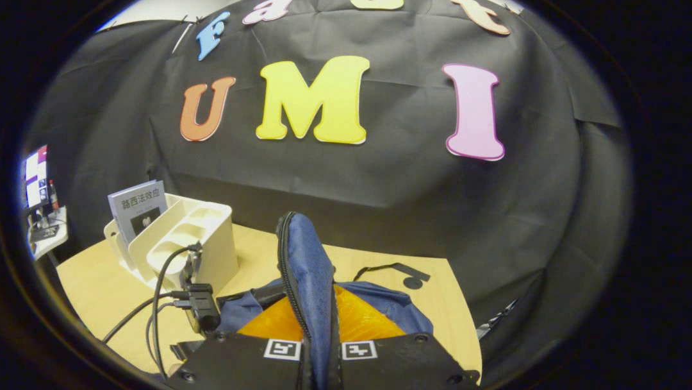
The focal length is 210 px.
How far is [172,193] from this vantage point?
2.380ft

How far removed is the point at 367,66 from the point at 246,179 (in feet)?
1.764

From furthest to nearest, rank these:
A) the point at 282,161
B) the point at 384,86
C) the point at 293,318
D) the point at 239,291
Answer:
the point at 282,161 > the point at 384,86 > the point at 239,291 > the point at 293,318

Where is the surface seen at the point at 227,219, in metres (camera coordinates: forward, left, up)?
(0.388, 0.247, -0.055)

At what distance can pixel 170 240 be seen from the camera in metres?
0.290

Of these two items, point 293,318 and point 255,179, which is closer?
point 293,318

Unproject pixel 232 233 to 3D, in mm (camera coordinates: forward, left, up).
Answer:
(417, 254, -95)

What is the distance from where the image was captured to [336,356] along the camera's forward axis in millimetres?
58

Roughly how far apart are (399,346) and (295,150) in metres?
0.582

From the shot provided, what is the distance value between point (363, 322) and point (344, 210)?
50.3 centimetres

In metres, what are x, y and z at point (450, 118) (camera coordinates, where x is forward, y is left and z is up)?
(0.450, -0.266, 0.219)

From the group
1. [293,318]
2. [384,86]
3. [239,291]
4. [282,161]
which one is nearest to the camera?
[293,318]

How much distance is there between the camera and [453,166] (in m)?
0.485

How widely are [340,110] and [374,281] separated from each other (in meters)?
0.507

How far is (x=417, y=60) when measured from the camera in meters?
0.429

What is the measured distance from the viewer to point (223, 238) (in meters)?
0.377

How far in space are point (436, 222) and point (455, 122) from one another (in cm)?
30.6

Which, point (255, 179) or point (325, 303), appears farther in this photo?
point (255, 179)

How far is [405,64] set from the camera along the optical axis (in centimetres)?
44.2

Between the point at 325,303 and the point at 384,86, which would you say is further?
the point at 384,86

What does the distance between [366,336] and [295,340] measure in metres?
0.032

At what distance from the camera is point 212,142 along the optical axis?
24.98 inches

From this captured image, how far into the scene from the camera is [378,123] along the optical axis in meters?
0.508
